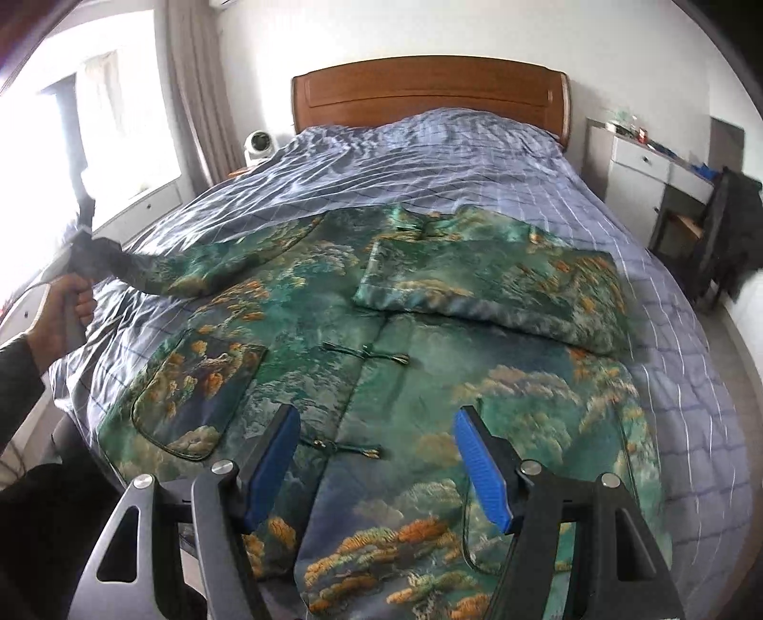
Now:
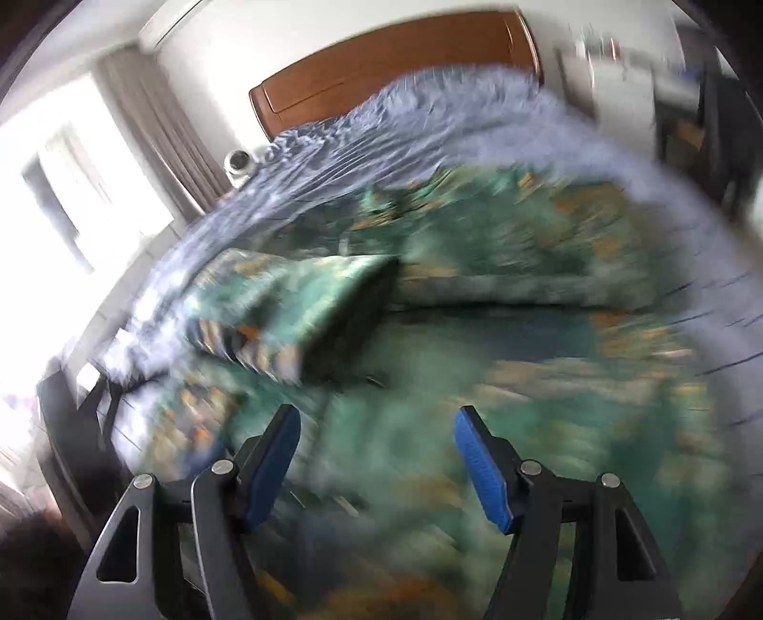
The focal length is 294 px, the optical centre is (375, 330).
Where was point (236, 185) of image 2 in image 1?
[252, 164]
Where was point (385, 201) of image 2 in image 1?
[411, 222]
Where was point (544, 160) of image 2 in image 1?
[551, 224]
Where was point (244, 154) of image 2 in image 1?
[267, 137]
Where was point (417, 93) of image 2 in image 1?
[449, 129]
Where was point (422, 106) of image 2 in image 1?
[449, 142]
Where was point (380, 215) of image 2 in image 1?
[406, 233]
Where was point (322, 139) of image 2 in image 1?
[348, 146]
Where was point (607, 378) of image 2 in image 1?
[575, 392]
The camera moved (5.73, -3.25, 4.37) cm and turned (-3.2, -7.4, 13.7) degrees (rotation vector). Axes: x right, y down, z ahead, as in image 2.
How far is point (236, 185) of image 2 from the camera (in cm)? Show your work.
Match in image 1: (252, 164)
Lens distortion: too large to triangulate
Estimated depth ≈ 191.1 cm
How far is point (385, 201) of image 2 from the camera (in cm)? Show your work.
Match in image 1: (411, 222)
Lens distortion: too large to triangulate
Estimated depth ≈ 41.2 cm
